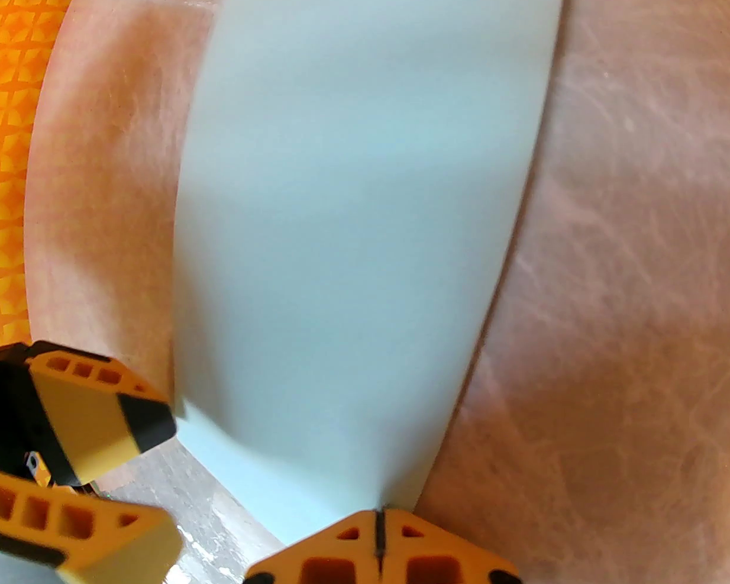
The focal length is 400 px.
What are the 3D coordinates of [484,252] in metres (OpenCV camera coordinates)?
(0.021, -0.007, 0.067)

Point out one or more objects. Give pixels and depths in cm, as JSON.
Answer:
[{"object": "sheet", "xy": [355, 229], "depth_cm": 8.1}]

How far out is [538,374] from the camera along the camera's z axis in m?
0.07

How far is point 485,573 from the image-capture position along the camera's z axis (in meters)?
0.06

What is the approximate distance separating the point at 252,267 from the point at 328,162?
3.5 cm

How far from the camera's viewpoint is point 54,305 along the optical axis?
0.27m

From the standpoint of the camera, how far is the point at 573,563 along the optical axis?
0.06m

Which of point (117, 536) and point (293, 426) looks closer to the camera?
point (117, 536)

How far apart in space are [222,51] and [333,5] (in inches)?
1.77

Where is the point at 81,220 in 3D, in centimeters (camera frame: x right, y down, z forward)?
(-17.1, -4.6, 18.8)

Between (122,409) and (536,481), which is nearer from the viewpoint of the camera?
(536,481)

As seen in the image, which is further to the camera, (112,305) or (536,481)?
(112,305)

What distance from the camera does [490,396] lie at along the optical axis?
0.07m

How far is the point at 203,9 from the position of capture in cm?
10.6

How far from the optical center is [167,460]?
0.16m

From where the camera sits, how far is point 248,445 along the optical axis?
113 millimetres

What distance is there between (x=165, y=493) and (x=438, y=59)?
21.9 centimetres

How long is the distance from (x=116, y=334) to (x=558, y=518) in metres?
0.20
